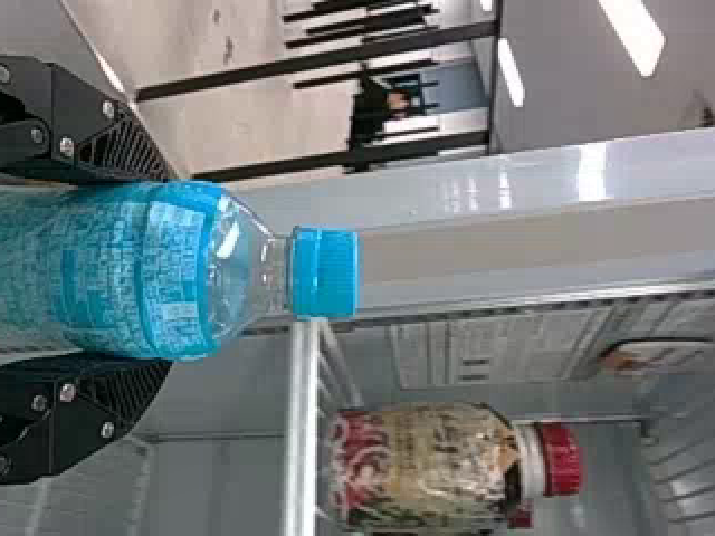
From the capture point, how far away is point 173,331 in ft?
0.473

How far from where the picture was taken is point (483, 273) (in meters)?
0.273

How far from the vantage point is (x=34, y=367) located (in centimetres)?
12.8

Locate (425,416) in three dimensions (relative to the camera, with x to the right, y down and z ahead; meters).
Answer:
(0.036, 0.079, 0.260)

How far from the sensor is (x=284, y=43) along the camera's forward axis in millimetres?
2586

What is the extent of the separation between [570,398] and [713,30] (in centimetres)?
254.7

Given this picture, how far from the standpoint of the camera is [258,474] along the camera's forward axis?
56.3cm

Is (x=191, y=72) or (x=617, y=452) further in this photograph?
(x=191, y=72)

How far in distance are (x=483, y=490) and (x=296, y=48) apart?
2.854 meters

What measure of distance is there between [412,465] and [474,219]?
4.96 inches

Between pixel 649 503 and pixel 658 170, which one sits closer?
pixel 658 170

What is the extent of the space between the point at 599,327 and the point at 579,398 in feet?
0.535

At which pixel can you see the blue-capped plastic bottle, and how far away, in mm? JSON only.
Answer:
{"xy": [170, 271], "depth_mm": 140}

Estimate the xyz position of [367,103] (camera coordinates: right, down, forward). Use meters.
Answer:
(0.078, -1.399, 4.134)

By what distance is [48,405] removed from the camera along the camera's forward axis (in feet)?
0.390

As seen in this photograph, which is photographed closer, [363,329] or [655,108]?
[363,329]

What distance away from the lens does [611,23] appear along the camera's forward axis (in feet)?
9.390

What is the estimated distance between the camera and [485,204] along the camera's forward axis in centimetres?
23.7
